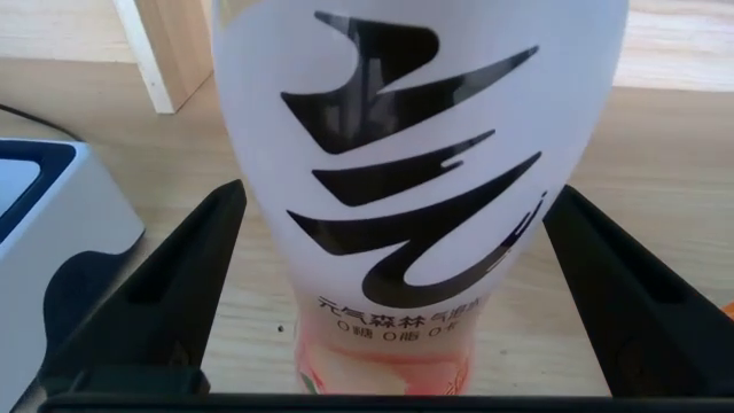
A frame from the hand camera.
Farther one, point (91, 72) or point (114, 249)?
point (91, 72)
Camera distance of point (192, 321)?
approx. 8.2 cm
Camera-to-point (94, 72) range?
approx. 39.4 cm
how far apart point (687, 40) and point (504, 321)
approx. 34.6 cm
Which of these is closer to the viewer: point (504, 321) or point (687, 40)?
point (504, 321)
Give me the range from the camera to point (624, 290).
approx. 8.1 cm
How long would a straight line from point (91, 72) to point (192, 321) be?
approx. 43.5 cm
